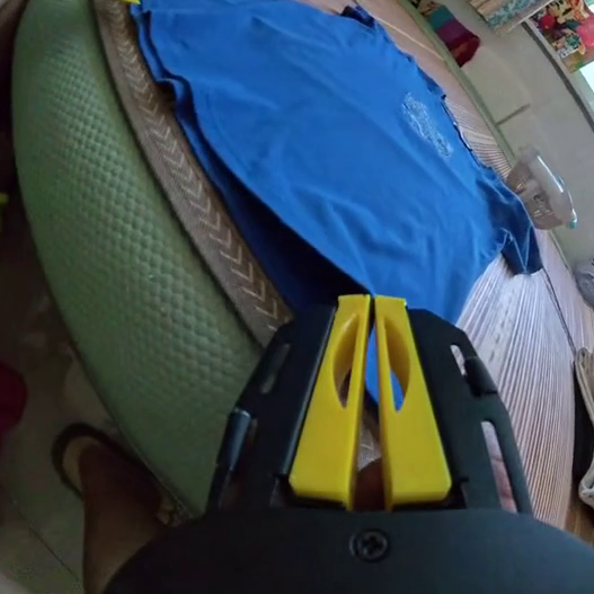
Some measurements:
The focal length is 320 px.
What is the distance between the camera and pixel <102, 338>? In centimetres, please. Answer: Looks like 26.3 centimetres.
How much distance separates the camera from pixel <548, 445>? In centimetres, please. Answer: About 45.7 centimetres.
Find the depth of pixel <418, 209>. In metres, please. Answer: Estimated at 0.460 metres.
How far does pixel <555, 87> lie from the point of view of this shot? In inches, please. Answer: That's 56.5 inches.
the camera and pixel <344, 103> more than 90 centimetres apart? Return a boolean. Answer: false
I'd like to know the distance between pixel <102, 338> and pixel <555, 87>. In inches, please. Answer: roughly 107.5 inches
